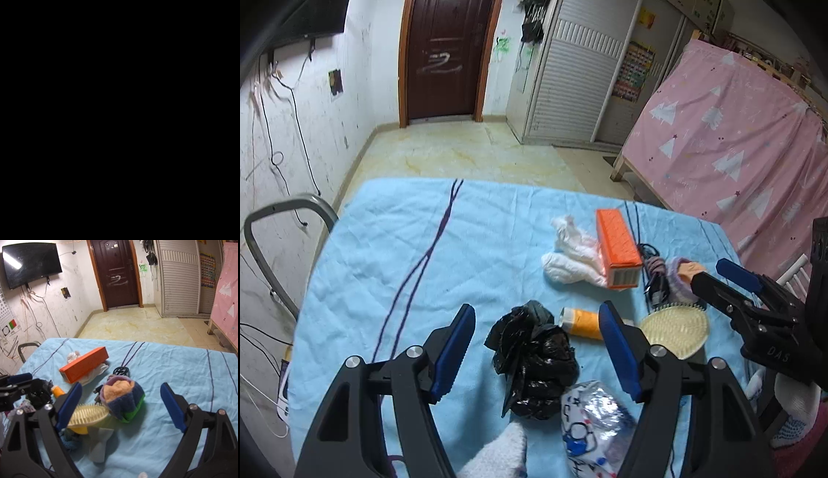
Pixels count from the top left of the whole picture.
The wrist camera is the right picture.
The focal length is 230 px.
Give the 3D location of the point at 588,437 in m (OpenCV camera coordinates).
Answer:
(0.023, 0.081, 0.071)

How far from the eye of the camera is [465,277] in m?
0.167

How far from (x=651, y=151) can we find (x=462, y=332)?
1.754 m

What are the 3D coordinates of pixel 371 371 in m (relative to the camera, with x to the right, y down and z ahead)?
(-0.064, 0.047, 0.062)

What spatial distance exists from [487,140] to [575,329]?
2.079 metres

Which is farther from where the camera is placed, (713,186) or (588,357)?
(713,186)

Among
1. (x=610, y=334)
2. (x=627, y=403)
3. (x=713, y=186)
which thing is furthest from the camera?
(x=713, y=186)

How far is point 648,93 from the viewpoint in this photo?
1.772 meters

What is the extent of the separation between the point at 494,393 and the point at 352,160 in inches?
77.64

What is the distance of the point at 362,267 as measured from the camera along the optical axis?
14.7cm

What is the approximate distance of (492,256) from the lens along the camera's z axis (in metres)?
0.185

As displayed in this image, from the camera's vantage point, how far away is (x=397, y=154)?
1.511 m

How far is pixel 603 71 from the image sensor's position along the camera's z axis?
1.480m

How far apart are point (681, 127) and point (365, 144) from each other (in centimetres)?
258.6

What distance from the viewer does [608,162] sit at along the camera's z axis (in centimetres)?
207.9

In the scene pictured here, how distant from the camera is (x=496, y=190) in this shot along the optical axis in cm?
23.7

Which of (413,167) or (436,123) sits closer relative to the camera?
(413,167)
